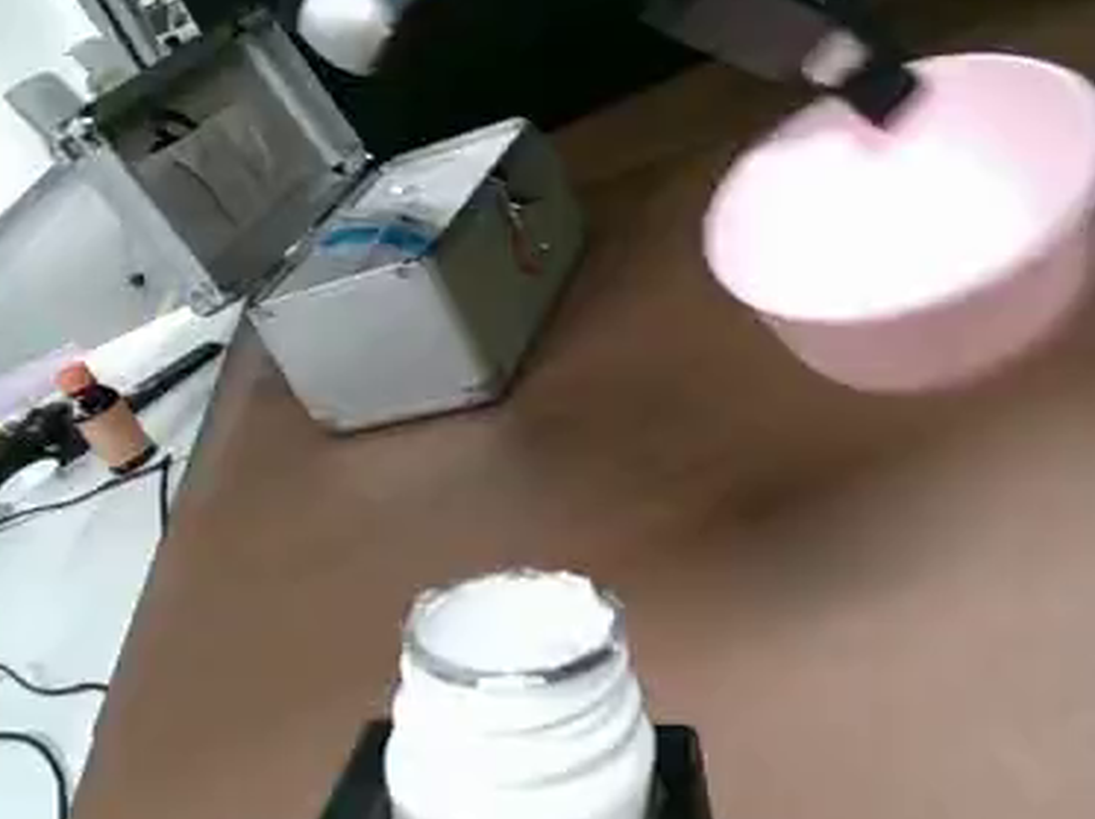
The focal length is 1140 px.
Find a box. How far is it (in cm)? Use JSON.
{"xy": [418, 295], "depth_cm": 75.6}
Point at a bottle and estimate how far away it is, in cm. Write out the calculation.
Location: (104, 418)
Edges: (69, 364), (139, 469)
Apparent size = sqrt((139 - 69)^2 + (469 - 364)^2) = 126 px
Real size ≈ 10.7 cm
Depth = focal length * real size / apparent size = 1140 * 10.7 / 126 = 96.8 cm
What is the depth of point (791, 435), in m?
0.626
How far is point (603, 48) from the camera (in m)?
1.278
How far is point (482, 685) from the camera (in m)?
0.124
